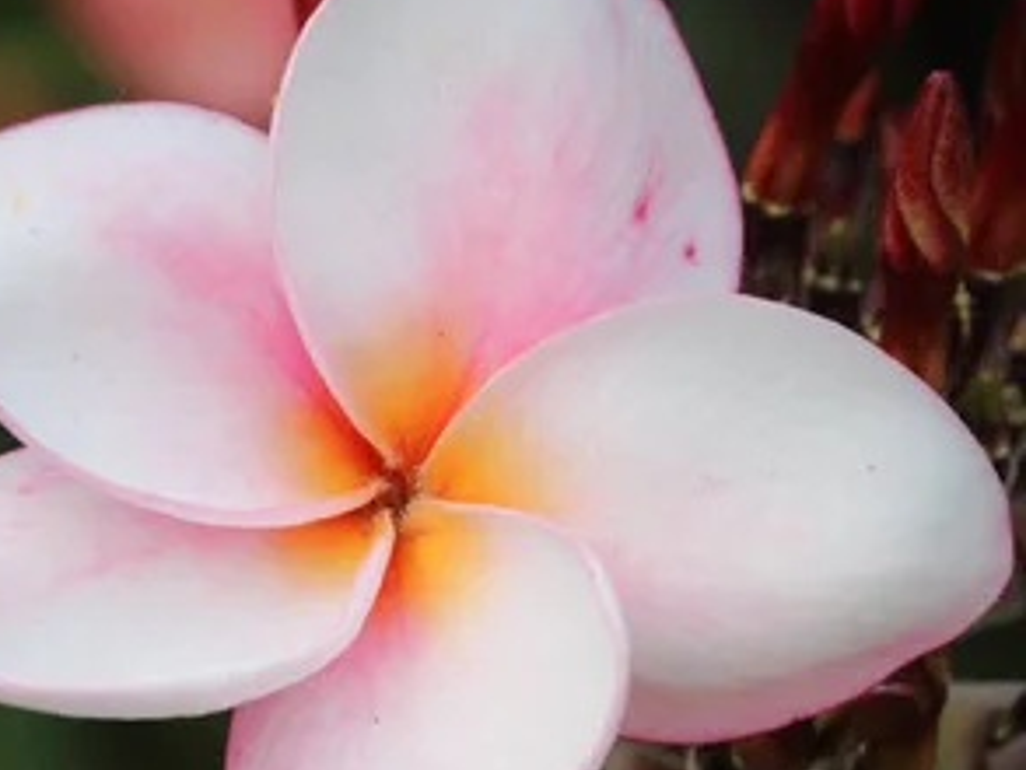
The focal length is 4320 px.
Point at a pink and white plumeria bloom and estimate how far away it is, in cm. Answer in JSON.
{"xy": [421, 428], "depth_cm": 27.4}
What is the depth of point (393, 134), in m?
0.266
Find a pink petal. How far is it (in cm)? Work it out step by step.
Pixel: (744, 502)
Opposite edges: (484, 397), (982, 607)
Apparent span = sqrt((982 - 484)^2 + (607 - 397)^2) = 540 px
Real span: about 3.2 cm
Depth = focal length * real span / apparent span = 4320 * 3.2 / 540 = 25.6 cm
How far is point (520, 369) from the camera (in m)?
0.263
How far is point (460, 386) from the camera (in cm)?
27.3
